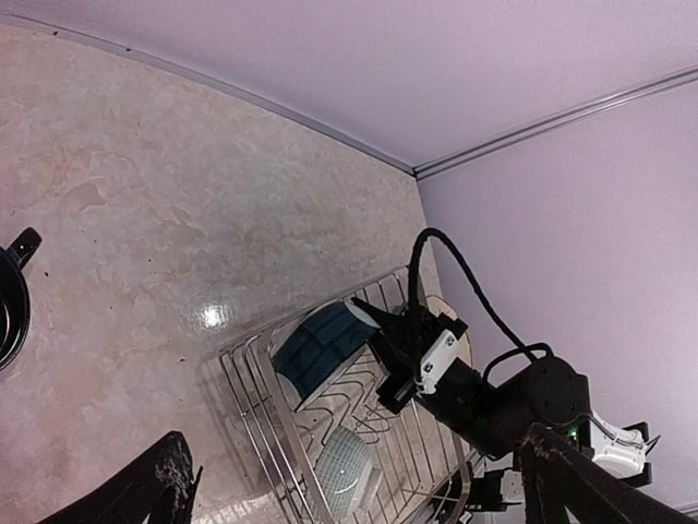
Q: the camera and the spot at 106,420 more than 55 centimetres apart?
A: nope
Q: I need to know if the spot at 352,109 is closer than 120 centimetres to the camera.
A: yep
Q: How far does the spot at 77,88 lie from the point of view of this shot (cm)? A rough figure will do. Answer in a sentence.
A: The depth of the spot at 77,88 is 31 centimetres.
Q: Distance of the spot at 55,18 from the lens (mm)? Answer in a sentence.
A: The estimated depth of the spot at 55,18 from the camera is 290 millimetres.
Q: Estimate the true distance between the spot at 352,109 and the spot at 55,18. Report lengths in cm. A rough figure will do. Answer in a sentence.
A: Measured in 3D, the distance from the spot at 352,109 to the spot at 55,18 is 52 centimetres.
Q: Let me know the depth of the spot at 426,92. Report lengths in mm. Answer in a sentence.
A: Looking through the camera, the spot at 426,92 is about 657 millimetres away.
